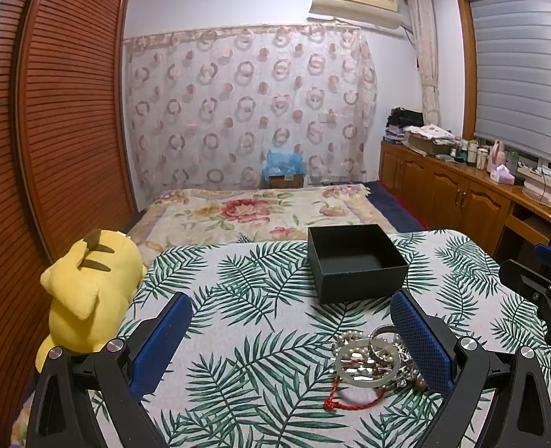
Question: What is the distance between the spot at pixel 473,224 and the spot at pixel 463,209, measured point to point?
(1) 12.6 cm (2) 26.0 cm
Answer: (1) 12.6 cm

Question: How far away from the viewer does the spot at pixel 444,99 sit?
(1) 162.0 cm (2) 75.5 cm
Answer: (1) 162.0 cm

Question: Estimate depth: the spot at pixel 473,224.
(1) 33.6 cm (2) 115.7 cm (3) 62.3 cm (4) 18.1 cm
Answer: (2) 115.7 cm

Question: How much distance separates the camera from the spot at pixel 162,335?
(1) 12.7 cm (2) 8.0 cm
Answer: (2) 8.0 cm

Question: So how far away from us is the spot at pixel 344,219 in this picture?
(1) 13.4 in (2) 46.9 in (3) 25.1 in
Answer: (2) 46.9 in

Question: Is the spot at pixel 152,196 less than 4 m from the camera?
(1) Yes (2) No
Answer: (1) Yes

